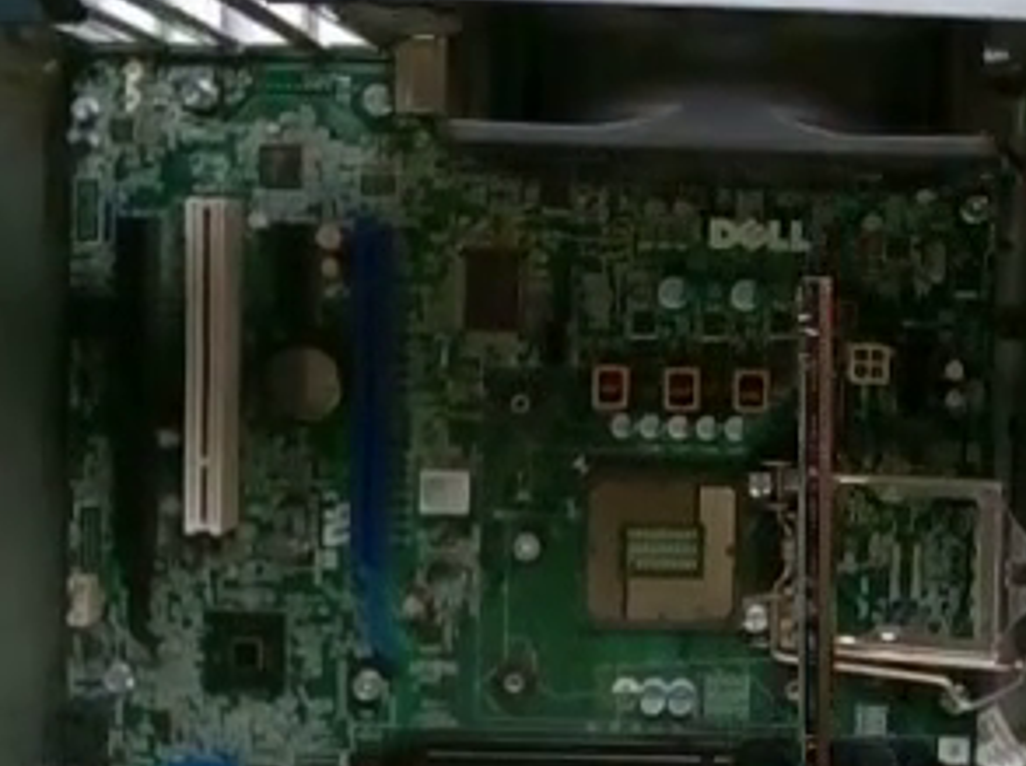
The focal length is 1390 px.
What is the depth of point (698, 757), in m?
0.367
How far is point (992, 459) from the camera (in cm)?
36.6
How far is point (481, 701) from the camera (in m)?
0.369
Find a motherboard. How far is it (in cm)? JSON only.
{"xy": [439, 414], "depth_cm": 36.5}
